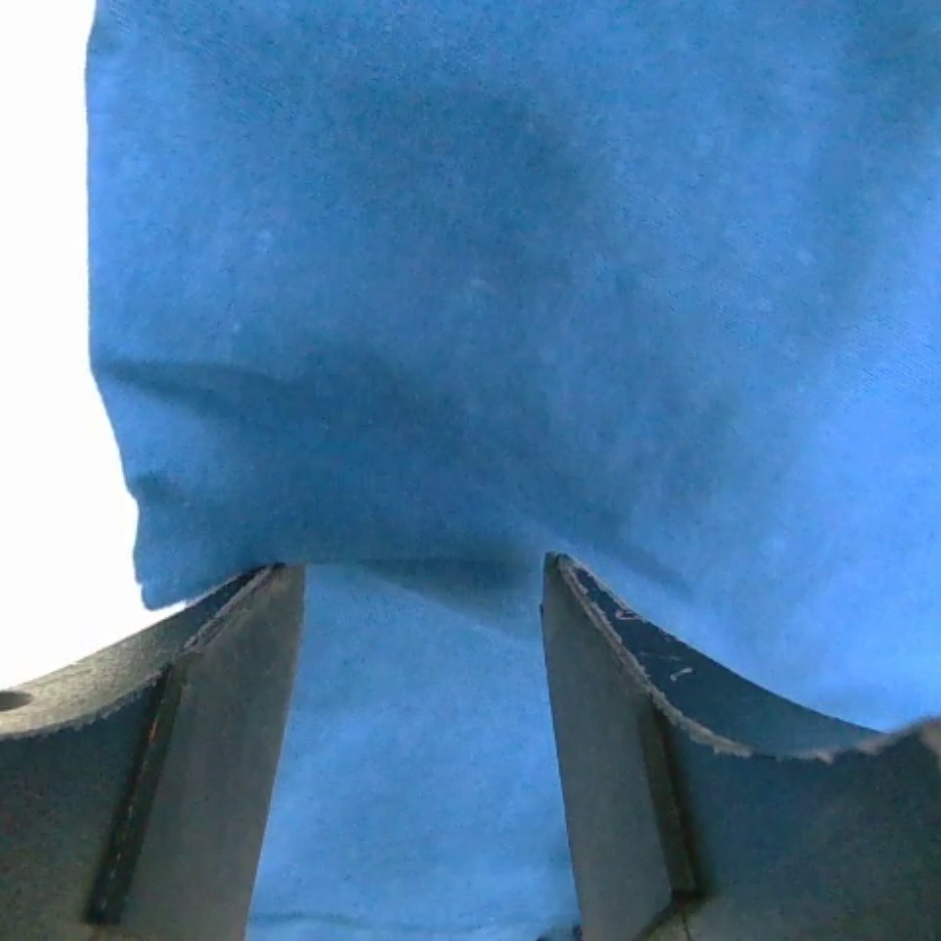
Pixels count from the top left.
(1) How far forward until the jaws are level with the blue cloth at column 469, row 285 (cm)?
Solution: 3.1
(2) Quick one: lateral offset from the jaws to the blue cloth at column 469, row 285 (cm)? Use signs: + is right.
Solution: +0.9
